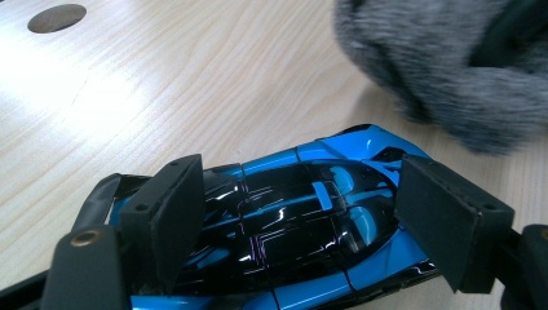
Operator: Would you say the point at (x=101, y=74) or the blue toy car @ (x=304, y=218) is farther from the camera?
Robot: Farther: the point at (x=101, y=74)
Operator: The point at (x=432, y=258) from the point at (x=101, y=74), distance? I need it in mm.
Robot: roughly 229 mm
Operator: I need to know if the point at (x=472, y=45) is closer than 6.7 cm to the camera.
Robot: no
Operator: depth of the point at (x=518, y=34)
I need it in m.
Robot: It's about 0.113 m away.
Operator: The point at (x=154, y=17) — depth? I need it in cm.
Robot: Somewhere near 24.5 cm.
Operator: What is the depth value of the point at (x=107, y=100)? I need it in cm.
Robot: Looks like 18.6 cm.
